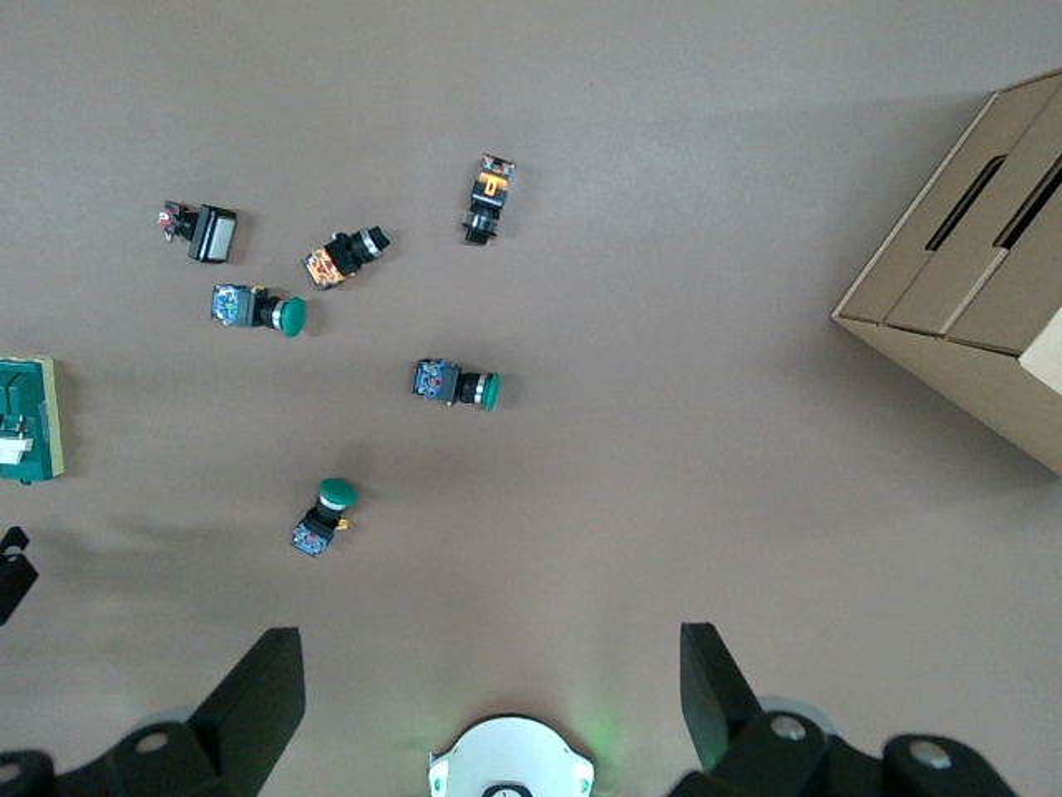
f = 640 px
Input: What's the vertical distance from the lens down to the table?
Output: 626 mm
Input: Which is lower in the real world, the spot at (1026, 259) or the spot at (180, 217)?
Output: the spot at (180, 217)
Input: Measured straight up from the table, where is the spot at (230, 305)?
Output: 30 mm
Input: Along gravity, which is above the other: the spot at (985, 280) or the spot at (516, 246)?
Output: the spot at (985, 280)
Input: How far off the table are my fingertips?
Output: 481 mm
